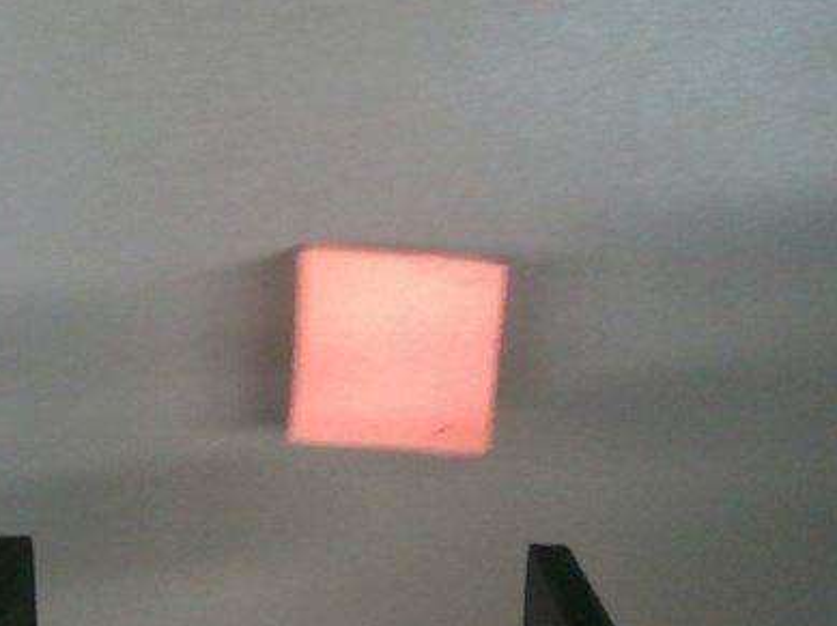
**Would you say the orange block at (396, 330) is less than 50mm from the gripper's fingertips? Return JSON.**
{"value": false}

